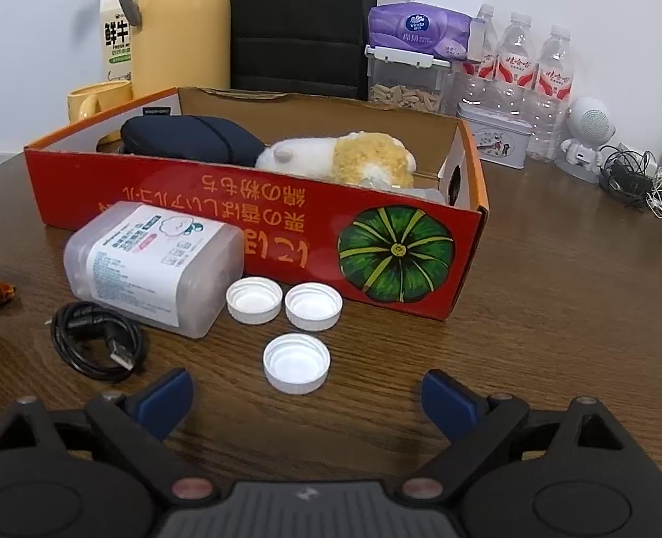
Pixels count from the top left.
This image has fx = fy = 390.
the dark blue pouch at <193, 140> camera depth = 0.267 m.
est. distance the spot at <20, 413> to the table at <572, 322> = 0.285 m.
the table at <572, 322> depth estimate = 0.227 m.
depth reading for the spot at <243, 204> = 0.204 m.
the spot at <268, 87> or the spot at <394, 17> farther away = The spot at <268, 87>.
